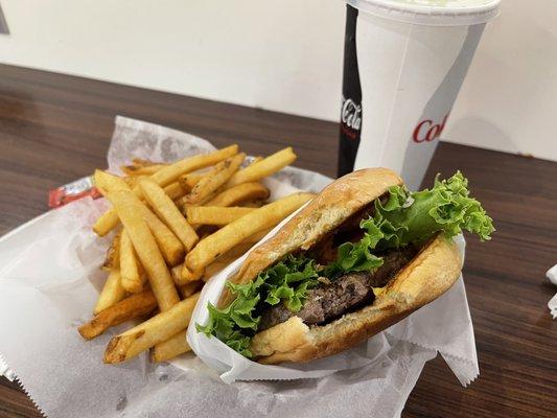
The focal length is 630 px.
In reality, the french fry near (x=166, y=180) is 0.9 cm wide.
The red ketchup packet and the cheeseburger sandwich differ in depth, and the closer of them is the cheeseburger sandwich.
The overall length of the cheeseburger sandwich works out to 12.1 cm.
